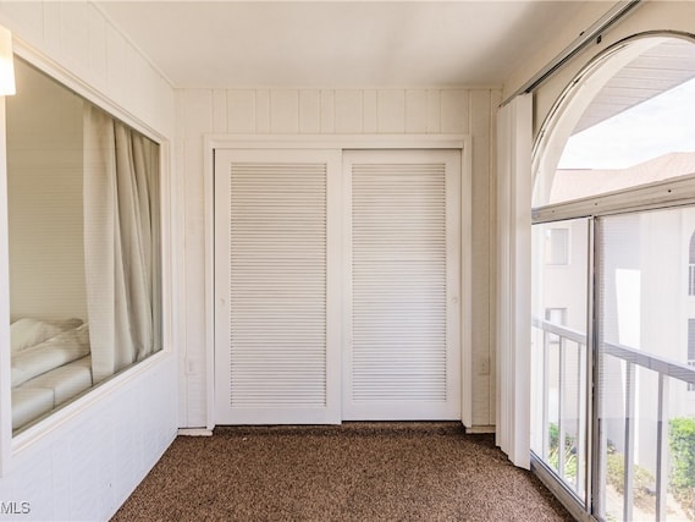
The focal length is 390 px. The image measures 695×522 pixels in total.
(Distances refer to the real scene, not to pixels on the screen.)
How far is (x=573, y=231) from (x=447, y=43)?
4.06ft

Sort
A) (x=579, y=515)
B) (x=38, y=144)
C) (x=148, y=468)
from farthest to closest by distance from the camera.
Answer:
(x=148, y=468)
(x=579, y=515)
(x=38, y=144)

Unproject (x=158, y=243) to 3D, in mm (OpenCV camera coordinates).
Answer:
(-1266, -114, 2567)

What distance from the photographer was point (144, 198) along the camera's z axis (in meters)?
2.35

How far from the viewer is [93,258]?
5.97 ft

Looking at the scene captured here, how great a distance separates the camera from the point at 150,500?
2043 millimetres

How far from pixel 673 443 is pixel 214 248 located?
8.84 feet

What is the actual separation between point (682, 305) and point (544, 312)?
965mm

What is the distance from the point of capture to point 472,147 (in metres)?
2.84

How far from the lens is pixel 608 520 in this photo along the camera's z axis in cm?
185

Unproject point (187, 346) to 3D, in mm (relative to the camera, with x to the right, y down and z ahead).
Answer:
(-1163, 619, 2795)

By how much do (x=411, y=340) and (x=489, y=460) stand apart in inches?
35.0

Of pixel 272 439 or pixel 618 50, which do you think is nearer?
pixel 618 50

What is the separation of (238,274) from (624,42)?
248 centimetres

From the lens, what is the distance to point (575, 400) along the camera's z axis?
2198mm

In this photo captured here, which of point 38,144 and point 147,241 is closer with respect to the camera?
point 38,144

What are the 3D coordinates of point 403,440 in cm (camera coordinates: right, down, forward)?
(39, 125, 273)

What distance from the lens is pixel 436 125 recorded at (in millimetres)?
2834

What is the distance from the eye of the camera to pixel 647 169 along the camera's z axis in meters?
1.58

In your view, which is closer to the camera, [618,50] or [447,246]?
[618,50]

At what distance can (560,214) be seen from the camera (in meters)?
2.10

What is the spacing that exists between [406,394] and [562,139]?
1.95 m

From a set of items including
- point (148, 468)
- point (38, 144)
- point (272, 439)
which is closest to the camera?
point (38, 144)
